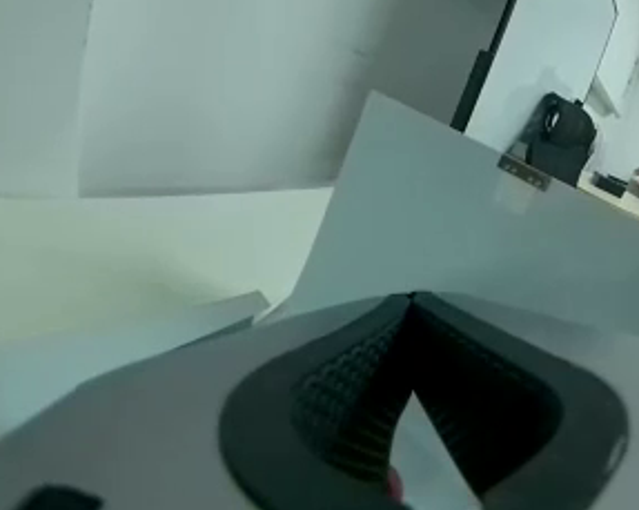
| farther item, point (637,12) vs point (468,14) | point (637,12) |
| point (613,139) to point (188,214) dist (millimetres) | 5139 |
| point (188,214) depth value (millimetres) | 511 |
| point (635,139) compared to point (323,357), nearer | point (323,357) |
| nearer to lens (point (272,199) / point (613,139)) | point (272,199) |
| point (637,12) to point (272,199) straight line (millimetres) | 3712 |
